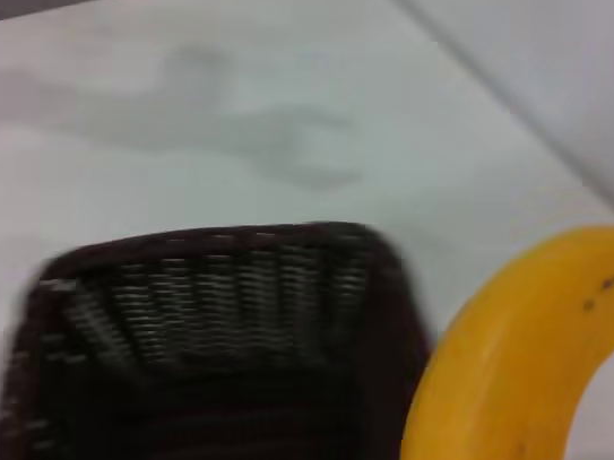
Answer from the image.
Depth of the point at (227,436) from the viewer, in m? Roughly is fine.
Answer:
0.39 meters
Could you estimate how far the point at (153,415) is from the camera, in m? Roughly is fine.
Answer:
0.40 meters
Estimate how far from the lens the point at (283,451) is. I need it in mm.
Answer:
388 millimeters
